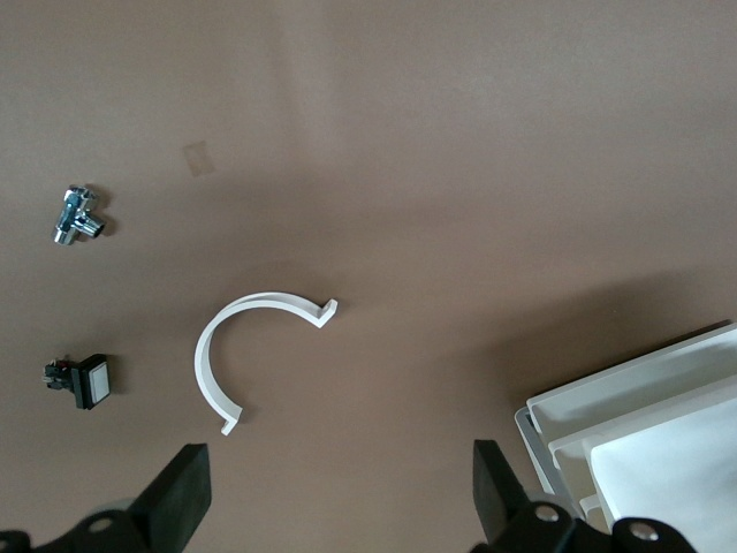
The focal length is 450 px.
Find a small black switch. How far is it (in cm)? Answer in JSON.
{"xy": [81, 381], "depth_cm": 46.0}
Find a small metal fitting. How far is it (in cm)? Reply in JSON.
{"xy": [80, 218], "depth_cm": 42.4}
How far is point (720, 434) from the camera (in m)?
0.354
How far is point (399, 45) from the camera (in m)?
0.395
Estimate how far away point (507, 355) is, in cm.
49.6
